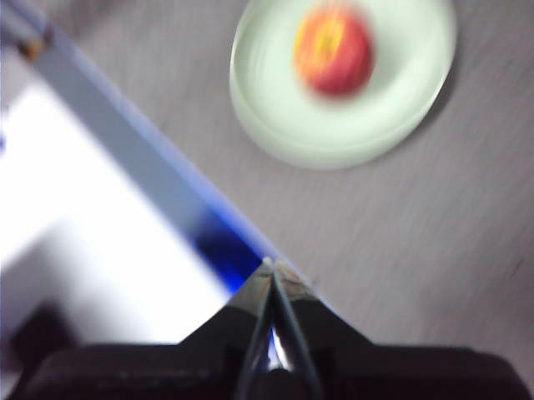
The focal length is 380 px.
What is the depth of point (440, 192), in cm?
33.2
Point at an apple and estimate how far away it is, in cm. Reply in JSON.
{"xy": [332, 49], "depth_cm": 31.4}
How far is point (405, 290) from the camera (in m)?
0.318
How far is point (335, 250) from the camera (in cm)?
33.9
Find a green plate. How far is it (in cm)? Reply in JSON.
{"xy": [309, 129], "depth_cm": 37.2}
